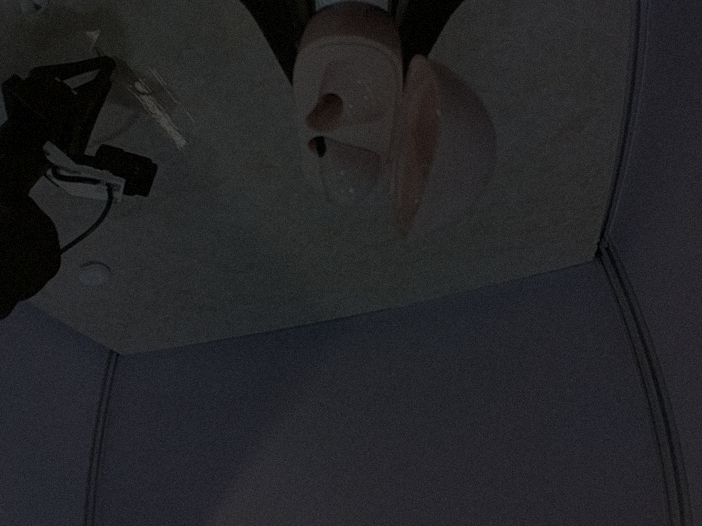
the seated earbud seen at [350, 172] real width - 1.3 centimetres
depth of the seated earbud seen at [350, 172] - 8.0 centimetres
